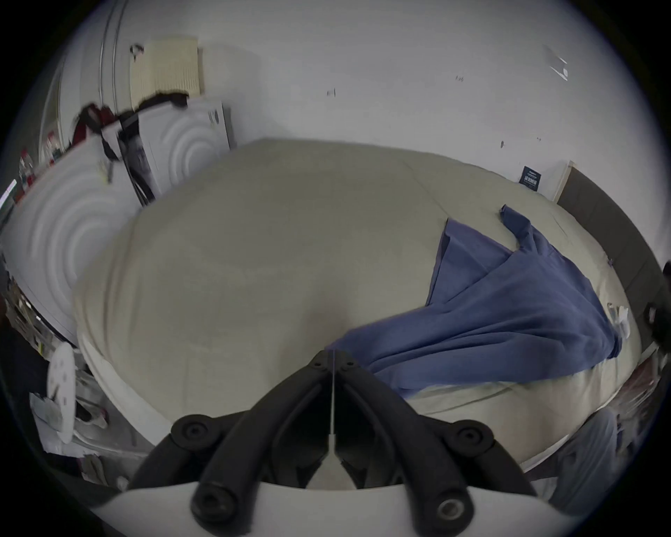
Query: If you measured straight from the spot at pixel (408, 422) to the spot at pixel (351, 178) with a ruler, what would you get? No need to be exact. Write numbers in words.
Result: fifty centimetres
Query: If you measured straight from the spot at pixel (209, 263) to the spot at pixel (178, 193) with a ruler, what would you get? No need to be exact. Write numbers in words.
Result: forty-one centimetres
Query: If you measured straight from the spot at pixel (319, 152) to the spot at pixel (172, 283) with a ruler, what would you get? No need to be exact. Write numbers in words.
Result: sixty-four centimetres
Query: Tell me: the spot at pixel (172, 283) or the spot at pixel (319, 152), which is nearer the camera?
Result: the spot at pixel (172, 283)
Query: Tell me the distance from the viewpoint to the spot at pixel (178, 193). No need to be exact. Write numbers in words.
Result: forty-five centimetres
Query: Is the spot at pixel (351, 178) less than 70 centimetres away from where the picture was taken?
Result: yep
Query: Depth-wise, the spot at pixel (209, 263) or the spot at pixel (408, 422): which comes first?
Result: the spot at pixel (408, 422)
